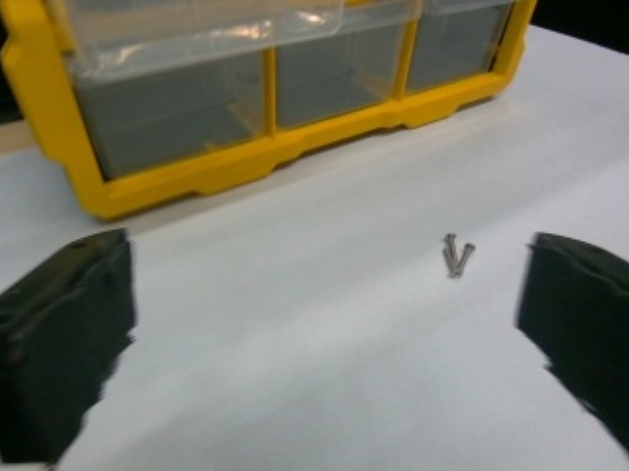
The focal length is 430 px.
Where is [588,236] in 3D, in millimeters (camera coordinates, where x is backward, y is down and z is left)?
(-288, 1, -178)

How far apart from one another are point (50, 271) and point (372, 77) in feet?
1.00

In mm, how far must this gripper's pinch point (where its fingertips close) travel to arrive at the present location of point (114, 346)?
55

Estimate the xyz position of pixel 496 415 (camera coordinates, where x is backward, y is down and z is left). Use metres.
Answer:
(-0.195, 0.081, -0.081)

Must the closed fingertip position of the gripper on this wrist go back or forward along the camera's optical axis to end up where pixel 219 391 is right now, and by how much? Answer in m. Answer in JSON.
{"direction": "forward", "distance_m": 0.079}

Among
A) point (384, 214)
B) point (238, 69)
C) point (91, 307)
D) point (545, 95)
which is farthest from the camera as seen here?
point (545, 95)

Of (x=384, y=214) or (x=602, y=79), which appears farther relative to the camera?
(x=602, y=79)

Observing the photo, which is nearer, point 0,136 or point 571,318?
point 571,318

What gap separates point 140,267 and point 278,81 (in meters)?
0.15

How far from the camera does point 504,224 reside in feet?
0.95

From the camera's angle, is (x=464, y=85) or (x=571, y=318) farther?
(x=464, y=85)

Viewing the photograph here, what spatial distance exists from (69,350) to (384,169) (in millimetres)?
288

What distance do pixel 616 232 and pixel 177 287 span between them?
0.928ft

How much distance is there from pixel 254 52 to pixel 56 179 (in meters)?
0.17

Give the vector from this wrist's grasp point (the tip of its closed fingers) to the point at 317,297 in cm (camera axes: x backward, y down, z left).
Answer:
(-12.2, 2.7, 0.1)

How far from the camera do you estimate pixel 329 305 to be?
23.2cm

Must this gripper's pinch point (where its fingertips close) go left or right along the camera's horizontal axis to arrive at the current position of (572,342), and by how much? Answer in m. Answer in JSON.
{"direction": "right", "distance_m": 0.045}

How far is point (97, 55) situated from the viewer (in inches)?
8.13

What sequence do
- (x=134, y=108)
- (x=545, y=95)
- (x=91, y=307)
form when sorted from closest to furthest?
(x=91, y=307)
(x=134, y=108)
(x=545, y=95)

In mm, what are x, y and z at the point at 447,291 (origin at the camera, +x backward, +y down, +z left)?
(-245, 32, -74)

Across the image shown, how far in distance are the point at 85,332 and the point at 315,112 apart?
0.28 metres

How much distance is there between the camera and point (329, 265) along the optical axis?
0.833 ft

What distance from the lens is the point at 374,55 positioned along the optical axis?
31.8cm

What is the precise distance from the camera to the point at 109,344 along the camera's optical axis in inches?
2.97

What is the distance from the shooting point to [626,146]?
375mm

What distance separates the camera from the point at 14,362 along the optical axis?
0.06m

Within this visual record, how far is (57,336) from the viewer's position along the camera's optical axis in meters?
0.06
